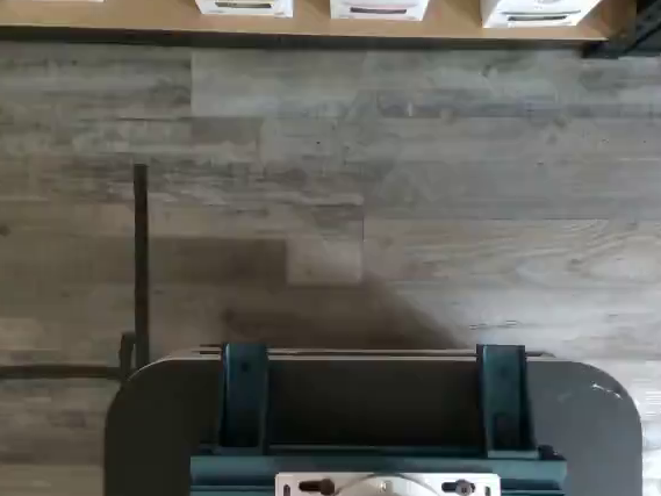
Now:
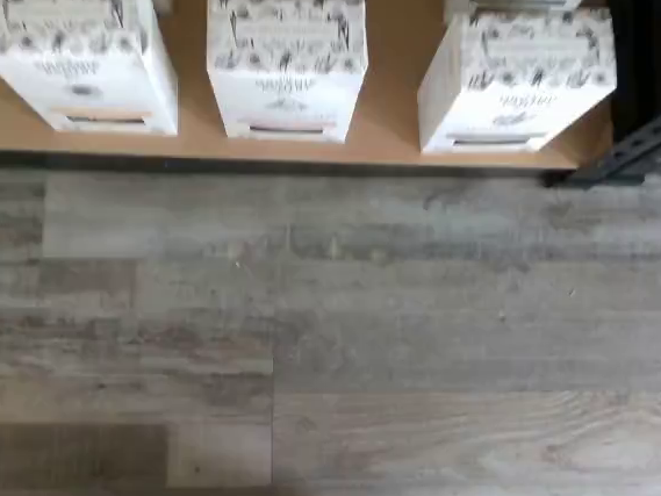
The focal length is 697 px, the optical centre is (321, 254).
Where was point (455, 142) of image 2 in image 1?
[509, 19]
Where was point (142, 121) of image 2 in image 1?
[269, 5]
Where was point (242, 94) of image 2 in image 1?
out of view
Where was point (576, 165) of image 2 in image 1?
[605, 37]
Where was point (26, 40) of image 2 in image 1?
out of view
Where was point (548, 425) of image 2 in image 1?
[573, 244]
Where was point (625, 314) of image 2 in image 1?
[641, 160]
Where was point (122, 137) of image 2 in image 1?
[252, 20]
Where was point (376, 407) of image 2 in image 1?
[441, 229]
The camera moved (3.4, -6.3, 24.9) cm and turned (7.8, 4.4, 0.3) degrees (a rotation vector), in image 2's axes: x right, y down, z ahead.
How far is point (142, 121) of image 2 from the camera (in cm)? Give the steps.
Match in image 1: (269, 5)
Lens distortion: small
Without the rotation = (269, 5) rotated by (-7.8, -4.4, -0.3) degrees = (217, 106)
Shift in x = 217 - 142 = 75 px
Pixels from centre = 217 - 321 = -104 px
Depth = (focal length * move right - pixels from centre * move ahead) / shift = (697 * 3.4 - (-104) * 24.9) / 75 = (2369.8 - (-2589.6)) / 75 = 4959.4 / 75 = 66.1 cm
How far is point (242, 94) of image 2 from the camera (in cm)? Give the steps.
Match in image 1: out of view, so can't triangulate
Depth by eye: about 57.5 cm
